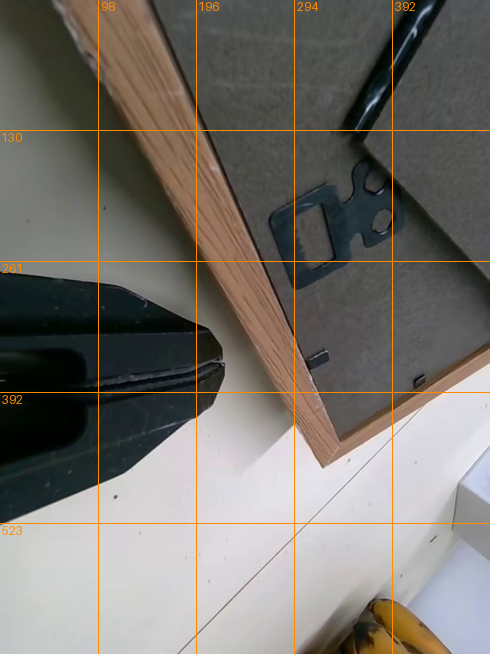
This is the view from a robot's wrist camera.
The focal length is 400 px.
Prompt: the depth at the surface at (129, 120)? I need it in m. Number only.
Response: 0.062

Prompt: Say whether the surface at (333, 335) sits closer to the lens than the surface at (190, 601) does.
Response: Yes

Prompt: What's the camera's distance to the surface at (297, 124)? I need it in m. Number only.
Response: 0.073

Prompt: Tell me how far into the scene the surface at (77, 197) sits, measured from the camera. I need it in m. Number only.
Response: 0.076

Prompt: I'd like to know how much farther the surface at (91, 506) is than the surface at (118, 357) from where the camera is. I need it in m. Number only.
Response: 0.050

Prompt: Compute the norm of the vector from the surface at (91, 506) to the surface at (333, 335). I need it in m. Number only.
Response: 0.083

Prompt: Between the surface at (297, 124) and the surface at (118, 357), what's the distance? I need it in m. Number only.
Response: 0.052

